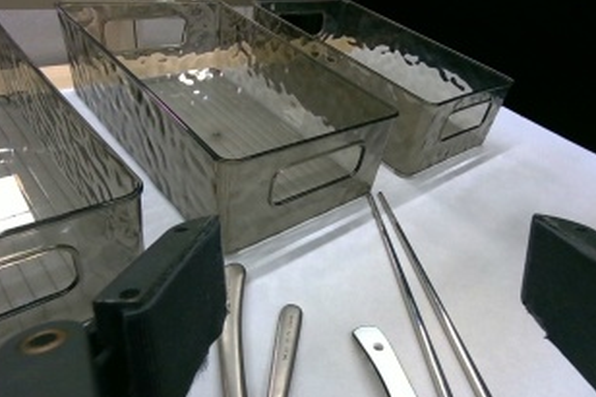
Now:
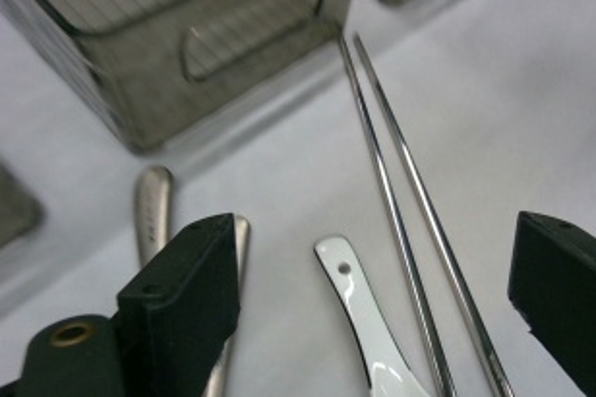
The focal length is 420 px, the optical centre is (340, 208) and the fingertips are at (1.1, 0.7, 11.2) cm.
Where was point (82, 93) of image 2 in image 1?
[187, 210]
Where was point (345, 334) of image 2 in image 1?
out of view
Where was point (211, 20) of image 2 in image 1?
[288, 170]
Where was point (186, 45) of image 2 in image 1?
[274, 181]
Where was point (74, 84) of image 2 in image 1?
[181, 204]
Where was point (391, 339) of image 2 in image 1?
out of view
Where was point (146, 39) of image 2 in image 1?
[254, 170]
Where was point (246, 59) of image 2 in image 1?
[308, 196]
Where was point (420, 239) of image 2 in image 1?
[438, 336]
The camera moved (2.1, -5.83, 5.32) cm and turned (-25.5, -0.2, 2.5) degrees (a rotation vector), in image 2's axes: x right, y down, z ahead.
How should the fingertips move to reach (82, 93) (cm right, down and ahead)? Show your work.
Same point in image 1: (187, 210)
Lens distortion: small
With the camera's turn undone = (187, 210) rotated by (25.5, 0.2, -2.5) degrees = (169, 18)
Parallax in x = 169 - 82 = 87 px
Pixels from centre = 169 - 340 = -171 px
Depth = (focal length * move right - pixels from centre * move ahead) / parallax = (420 * 2.1 - (-171) * 5.32) / 87 = (882 - (-909.72)) / 87 = 1791.72 / 87 = 20.6 cm
Right of the camera: about -12.8 cm
Down from the camera: about -5.7 cm
Offset = (right, down, depth) - fingertips = (-12.8, -5.7, 20.6) - (1.1, 0.7, 11.2) = (-13.9, -6.4, 9.4) cm
Between the fingers? no
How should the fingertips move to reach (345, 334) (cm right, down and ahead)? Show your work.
Same point in image 1: out of view, so can't triangulate
Depth: about 18.5 cm
Right of the camera = (x - centre x) * depth / focal length = (345 - 340) * 18.5 / 420 = 0.2 cm
Down from the camera = (y - centre y) * depth / focal length = (334 - 208) * 18.5 / 420 = 5.5 cm
Offset = (right, down, depth) - fingertips = (0.2, 5.5, 18.5) - (1.1, 0.7, 11.2) = (-0.9, 4.8, 7.3) cm
Between the fingers? no
